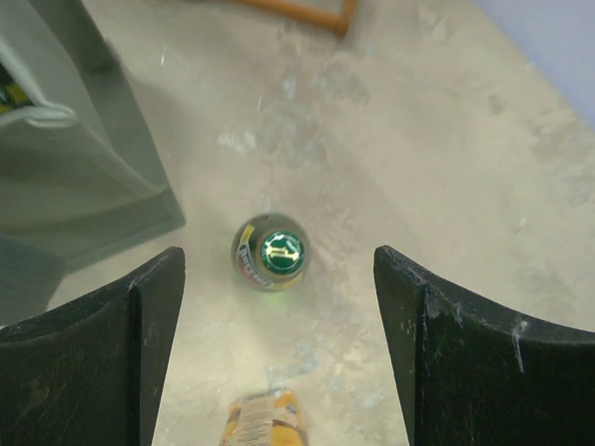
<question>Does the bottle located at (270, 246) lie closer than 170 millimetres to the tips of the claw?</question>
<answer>Yes</answer>
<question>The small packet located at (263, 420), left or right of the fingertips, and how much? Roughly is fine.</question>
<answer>14 millimetres to the left</answer>
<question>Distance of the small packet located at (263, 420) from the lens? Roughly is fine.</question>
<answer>313 millimetres</answer>
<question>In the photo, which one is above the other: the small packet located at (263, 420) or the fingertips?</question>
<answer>The fingertips</answer>
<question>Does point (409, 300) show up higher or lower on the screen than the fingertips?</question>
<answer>Lower</answer>
